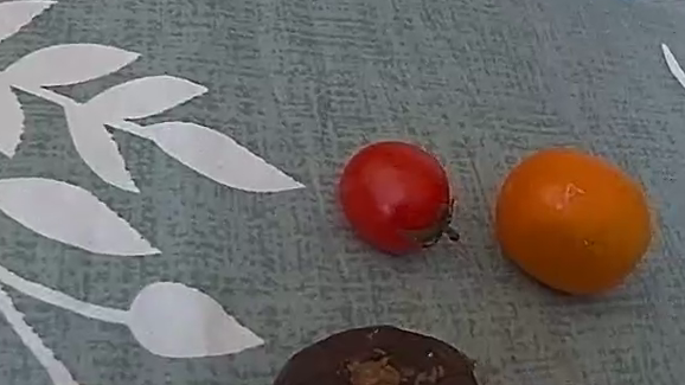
Seen by the camera, which item is not farther left, the orange fruit at pixel x=571, y=218 or the red tomato at pixel x=394, y=197?
a. the red tomato b. the orange fruit
b.

Right or left: which direction should I push the orange fruit at pixel x=571, y=218 to close its gap with the photo's centre line?
a. left b. right
a.

